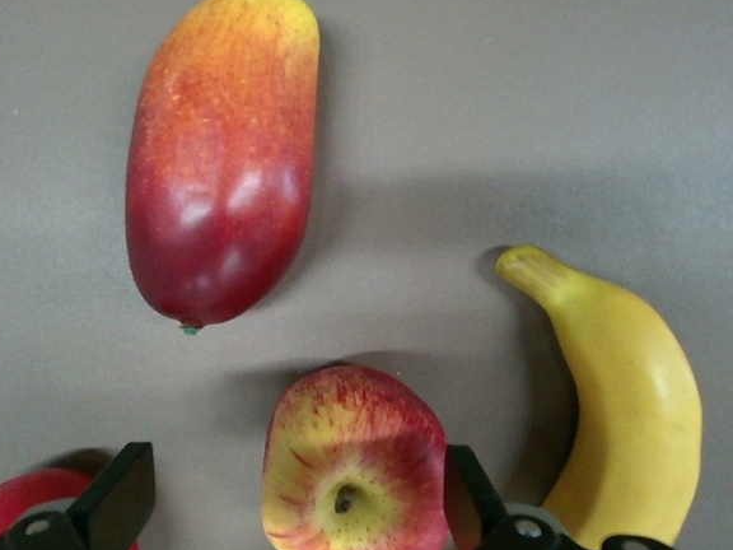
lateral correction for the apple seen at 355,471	right
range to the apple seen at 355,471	6.1 inches
